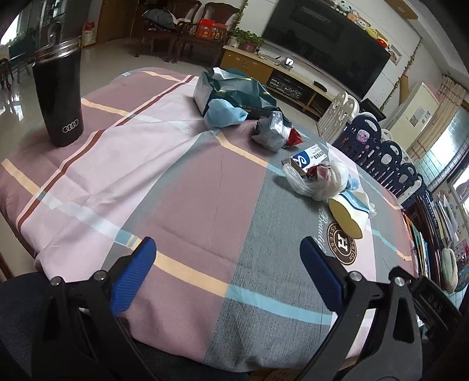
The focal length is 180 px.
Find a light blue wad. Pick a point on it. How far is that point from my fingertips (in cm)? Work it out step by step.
Where the fingertips would meet: pixel (226, 235), depth ≈ 13.1 cm
Light blue wad: pixel (224, 115), depth ≈ 26.3 cm
Forward = object depth − fingertip depth = 26.3 − 13.1 = 13.2 cm
Right of the fingertips ≈ -0.4 cm
Down from the fingertips ≈ -14.7 cm
Total distance = √(forward² + right² + down²) = √(13.2² + (-0.4)² + (-14.7)²) = 19.8 cm
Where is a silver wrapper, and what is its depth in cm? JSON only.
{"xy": [269, 132], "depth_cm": 28.6}
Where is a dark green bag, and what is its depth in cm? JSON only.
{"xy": [234, 89], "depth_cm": 30.6}
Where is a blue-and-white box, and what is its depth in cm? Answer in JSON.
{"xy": [310, 155], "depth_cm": 33.4}
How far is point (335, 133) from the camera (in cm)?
136.1
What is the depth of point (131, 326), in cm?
10.4
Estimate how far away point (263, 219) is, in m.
0.227
